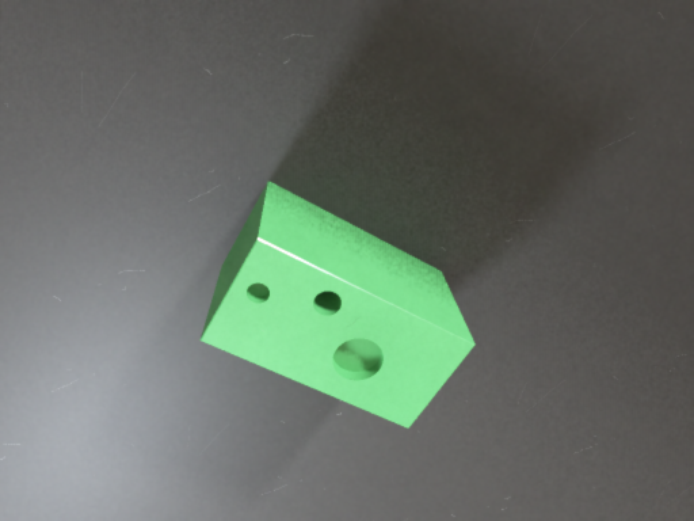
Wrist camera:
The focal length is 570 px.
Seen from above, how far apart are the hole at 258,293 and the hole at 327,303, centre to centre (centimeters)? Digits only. 3
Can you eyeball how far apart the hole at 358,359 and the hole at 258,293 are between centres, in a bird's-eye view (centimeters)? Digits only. 6
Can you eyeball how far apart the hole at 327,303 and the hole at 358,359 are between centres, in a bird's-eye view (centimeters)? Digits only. 3
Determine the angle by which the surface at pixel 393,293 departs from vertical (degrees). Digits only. 0
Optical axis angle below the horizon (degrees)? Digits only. 64
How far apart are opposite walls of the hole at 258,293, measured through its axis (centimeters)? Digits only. 1
